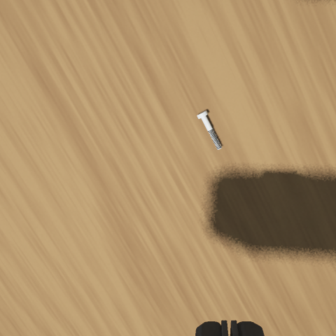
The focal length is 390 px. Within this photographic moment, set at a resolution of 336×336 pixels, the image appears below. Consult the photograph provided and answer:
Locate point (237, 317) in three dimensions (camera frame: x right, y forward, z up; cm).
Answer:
(4.3, 23.5, -9.2)

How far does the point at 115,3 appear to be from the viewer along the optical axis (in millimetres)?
191

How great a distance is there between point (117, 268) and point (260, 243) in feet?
0.29

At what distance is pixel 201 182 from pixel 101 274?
88 millimetres

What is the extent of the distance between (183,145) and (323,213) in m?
0.09

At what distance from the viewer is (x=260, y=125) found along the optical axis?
198mm

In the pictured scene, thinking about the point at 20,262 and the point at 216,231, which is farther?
the point at 20,262

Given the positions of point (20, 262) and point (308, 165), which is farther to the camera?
point (20, 262)

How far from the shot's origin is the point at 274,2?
18.0cm

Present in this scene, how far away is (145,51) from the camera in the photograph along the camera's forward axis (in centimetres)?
19.6

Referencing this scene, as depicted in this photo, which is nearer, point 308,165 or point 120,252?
point 308,165

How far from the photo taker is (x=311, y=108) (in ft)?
0.63

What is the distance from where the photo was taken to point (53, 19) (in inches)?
7.79

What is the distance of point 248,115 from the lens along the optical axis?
0.648 ft

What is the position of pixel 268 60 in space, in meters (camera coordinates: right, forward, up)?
(0.050, 0.188, 0.053)

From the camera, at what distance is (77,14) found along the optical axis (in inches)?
7.69

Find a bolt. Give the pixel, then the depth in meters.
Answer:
(209, 128), 0.198 meters

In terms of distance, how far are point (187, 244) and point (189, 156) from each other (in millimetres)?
54
